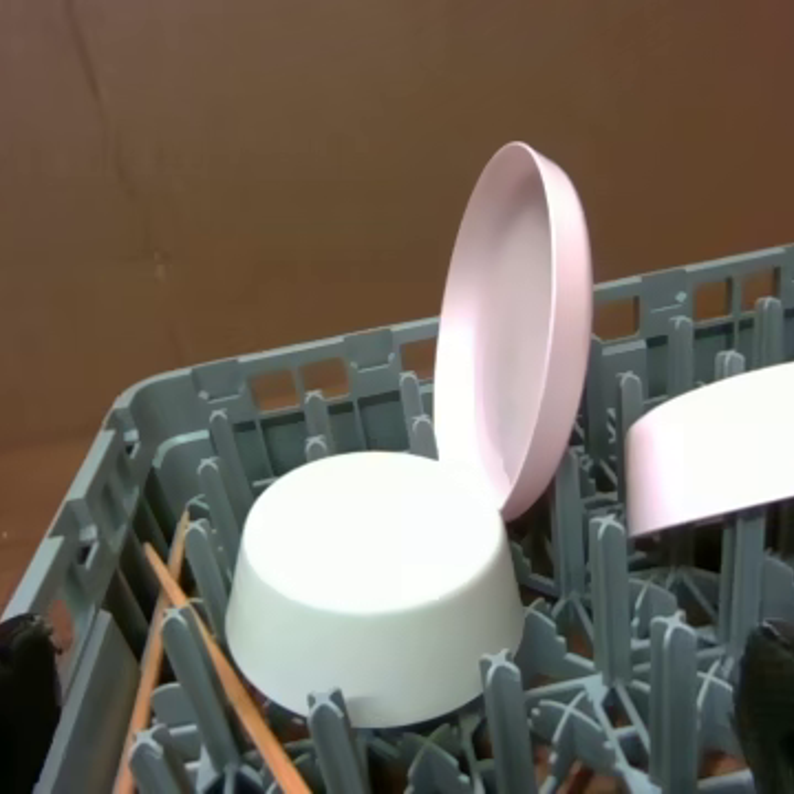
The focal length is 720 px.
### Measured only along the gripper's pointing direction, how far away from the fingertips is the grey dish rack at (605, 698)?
13.5 centimeters.

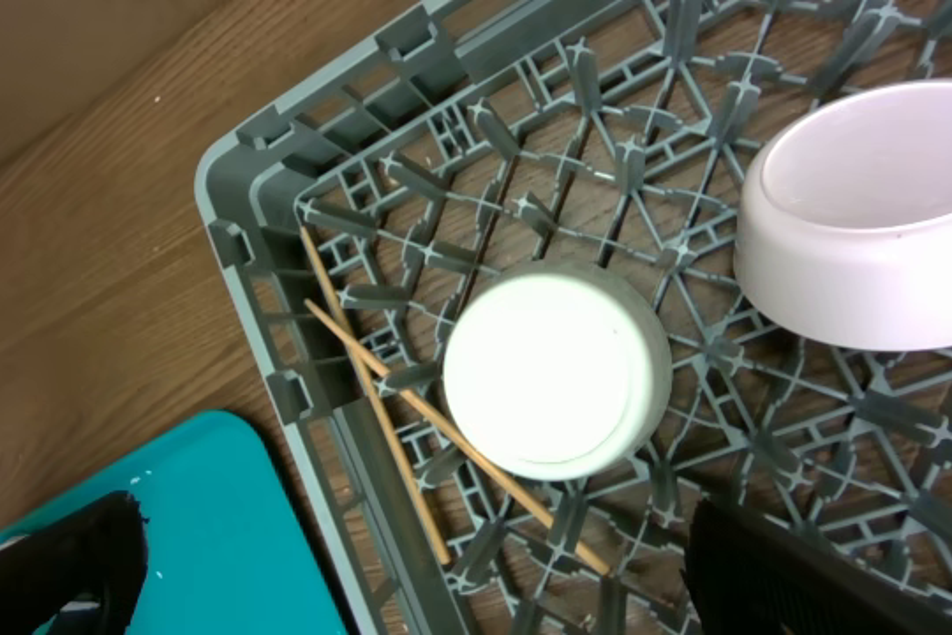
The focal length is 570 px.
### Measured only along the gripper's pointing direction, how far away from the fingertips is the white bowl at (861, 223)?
13.2 centimeters.

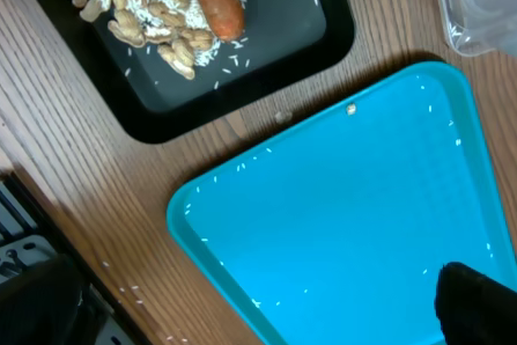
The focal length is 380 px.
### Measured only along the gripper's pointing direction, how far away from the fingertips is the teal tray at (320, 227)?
24.3 centimeters.

